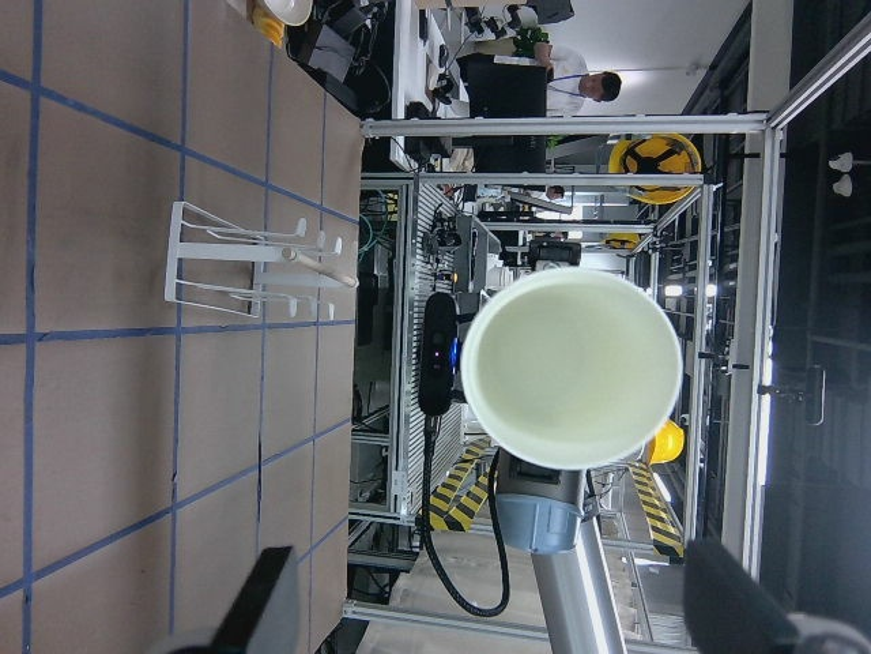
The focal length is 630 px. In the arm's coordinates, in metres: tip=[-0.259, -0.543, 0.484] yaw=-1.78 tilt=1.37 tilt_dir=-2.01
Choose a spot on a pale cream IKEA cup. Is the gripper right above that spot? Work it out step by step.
Pale cream IKEA cup: at (569, 364)
Where the gripper would land: left of the picture
Gap right in the picture: about 0.215 m
Gap up in the picture: about -0.035 m
Picture right, in the arm's axes = (cos(yaw), sin(yaw)) = (cos(-1.78), sin(-1.78)) = (-0.208, -0.978)
Picture up, in the arm's axes = (-sin(yaw), cos(yaw)) = (0.978, -0.208)
Move = gap right * picture right + gap up * picture up = 0.215 * (-0.208, -0.978) + (-0.035) * (0.978, -0.208) = (-0.079, -0.203) m
Target = tip + move = (-0.259, -0.543) + (-0.079, -0.203) = (-0.338, -0.746) m
Length of the move = sqrt((-0.079)^2 + (-0.203)^2) = 0.218 m
Lined up (within 0.02 m)? 0.218 >= 0.02, so no
